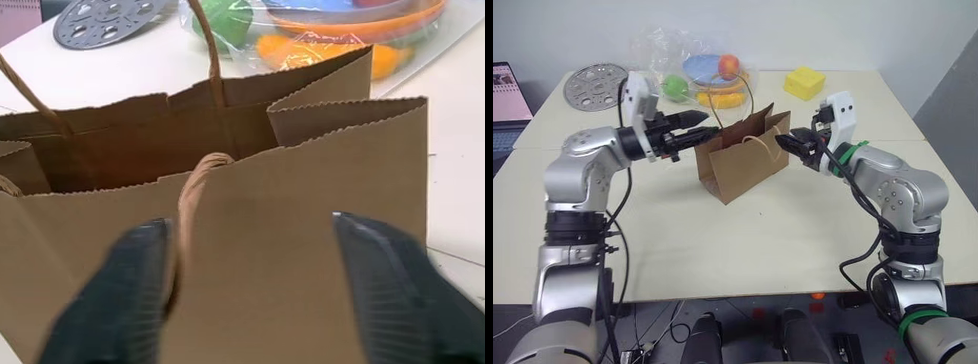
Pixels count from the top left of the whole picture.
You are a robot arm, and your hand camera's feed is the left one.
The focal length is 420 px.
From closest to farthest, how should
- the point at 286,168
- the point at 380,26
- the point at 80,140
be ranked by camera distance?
1. the point at 286,168
2. the point at 80,140
3. the point at 380,26

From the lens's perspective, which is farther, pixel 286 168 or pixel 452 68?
pixel 452 68

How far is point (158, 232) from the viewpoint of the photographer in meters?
0.090

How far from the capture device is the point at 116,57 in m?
0.594

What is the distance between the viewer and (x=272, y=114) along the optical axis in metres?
0.153

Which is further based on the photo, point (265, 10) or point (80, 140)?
point (265, 10)

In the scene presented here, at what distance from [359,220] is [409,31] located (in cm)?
40.2

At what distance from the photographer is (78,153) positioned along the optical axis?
0.670 ft

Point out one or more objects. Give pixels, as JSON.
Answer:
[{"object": "bag wall", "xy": [303, 249]}]

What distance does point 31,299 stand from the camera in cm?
18.3

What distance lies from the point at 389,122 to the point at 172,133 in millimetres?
104

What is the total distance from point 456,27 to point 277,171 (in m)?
0.427

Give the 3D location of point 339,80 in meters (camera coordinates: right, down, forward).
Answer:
(0.040, -0.043, 0.178)

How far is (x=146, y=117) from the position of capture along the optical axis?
194 millimetres

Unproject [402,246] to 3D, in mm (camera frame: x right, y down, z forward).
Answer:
(30, 12, 80)

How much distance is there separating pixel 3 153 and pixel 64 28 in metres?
0.613

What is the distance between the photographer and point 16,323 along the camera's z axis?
0.636ft

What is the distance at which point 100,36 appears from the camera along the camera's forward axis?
0.658 m
